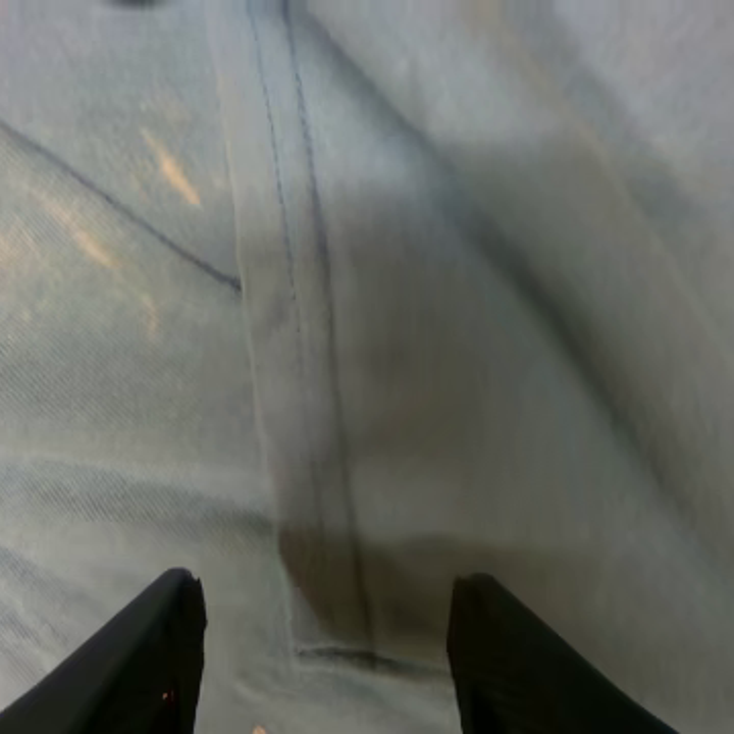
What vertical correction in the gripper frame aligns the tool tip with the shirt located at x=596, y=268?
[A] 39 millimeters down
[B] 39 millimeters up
[B] 39 millimeters up
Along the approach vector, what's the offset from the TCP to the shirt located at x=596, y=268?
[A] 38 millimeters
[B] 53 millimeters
[A] 38 millimeters
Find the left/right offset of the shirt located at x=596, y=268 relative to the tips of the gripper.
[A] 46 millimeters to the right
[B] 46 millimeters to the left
[A] 46 millimeters to the right
